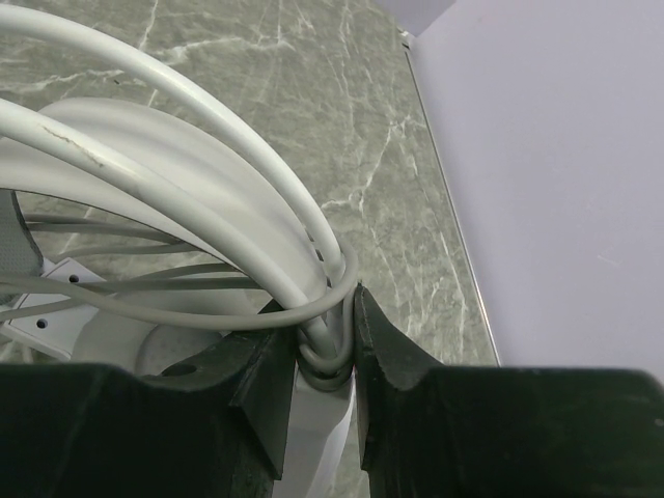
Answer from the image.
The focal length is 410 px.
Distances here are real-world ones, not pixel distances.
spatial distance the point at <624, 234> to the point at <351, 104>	35.3 centimetres
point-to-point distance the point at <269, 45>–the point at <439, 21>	40.1 centimetres
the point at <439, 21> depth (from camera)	69.2 centimetres
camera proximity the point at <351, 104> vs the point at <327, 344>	the point at <327, 344>
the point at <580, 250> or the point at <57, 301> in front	the point at <57, 301>
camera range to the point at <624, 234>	46.7 centimetres
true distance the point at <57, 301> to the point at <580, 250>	53.1 centimetres
